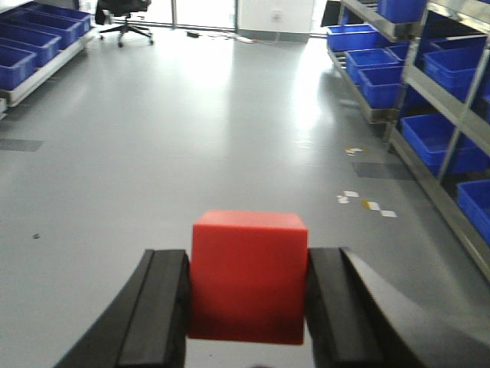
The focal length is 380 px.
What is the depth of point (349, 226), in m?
1.763
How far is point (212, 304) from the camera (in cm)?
10.7
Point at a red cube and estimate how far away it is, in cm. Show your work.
Position in the image: (249, 264)
Opposite edges: (244, 340), (251, 212)
Size in pixels = sqrt((251 - 244)^2 + (340 - 212)^2) = 128 px
Actual size: about 3.7 cm
Distance = focal length * actual size / size in pixels = 380 * 3.7 / 128 = 11.0 cm
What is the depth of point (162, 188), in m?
1.916
